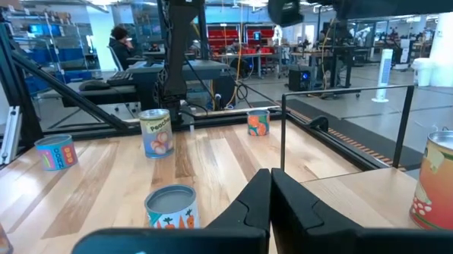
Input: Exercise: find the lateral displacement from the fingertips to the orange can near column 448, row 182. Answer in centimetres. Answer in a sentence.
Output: The lateral move that lines the hand up with the orange can near column 448, row 182 is 18.8 cm right.
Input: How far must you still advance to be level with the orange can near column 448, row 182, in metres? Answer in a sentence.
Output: The remaining forward travel before the fingers are even with the orange can near column 448, row 182 is 0.116 m.
